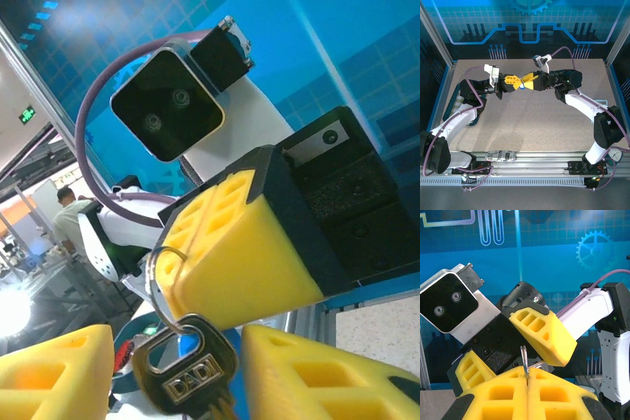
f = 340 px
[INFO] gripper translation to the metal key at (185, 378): Right 0.2 centimetres, down 0.3 centimetres, back 1.0 centimetres
